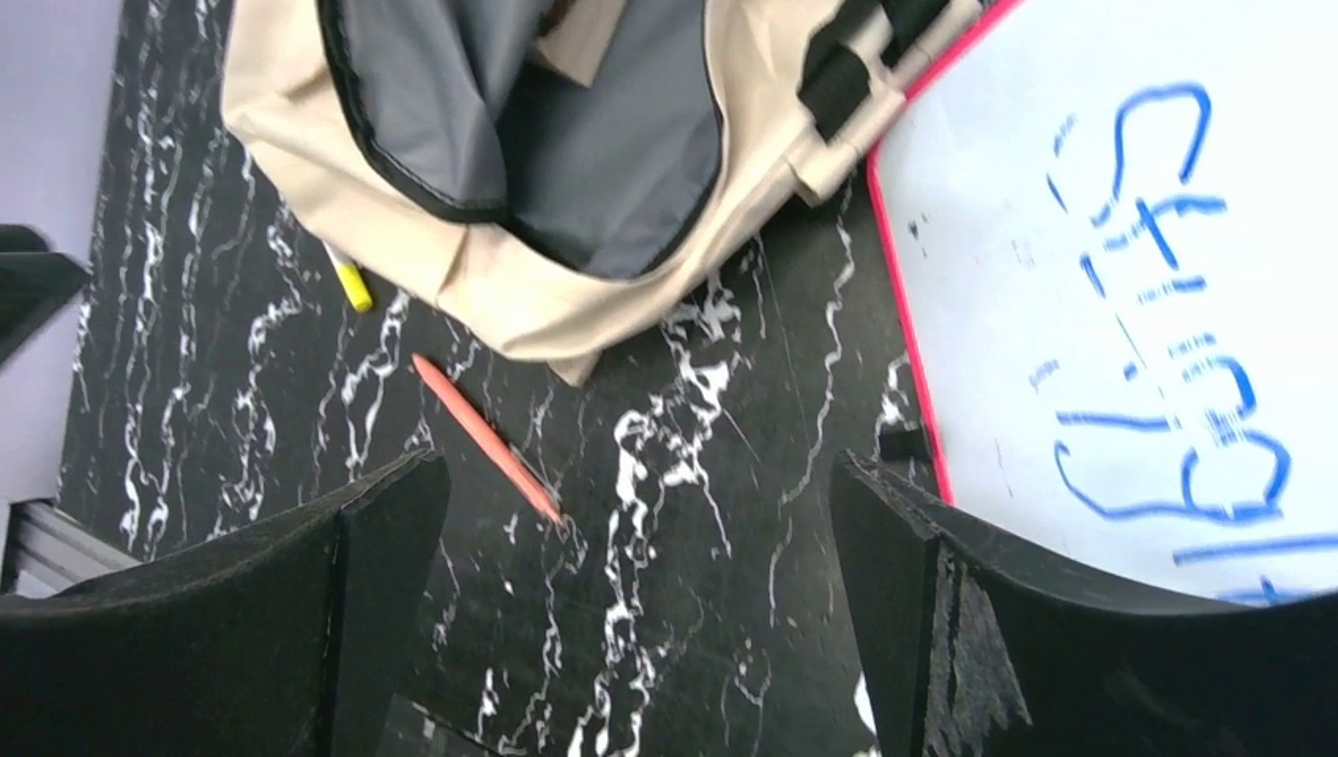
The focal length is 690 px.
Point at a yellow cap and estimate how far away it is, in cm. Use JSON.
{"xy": [351, 279], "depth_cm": 45.1}
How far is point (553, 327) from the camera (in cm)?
31.3
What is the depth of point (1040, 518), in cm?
23.2
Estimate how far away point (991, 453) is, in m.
0.25
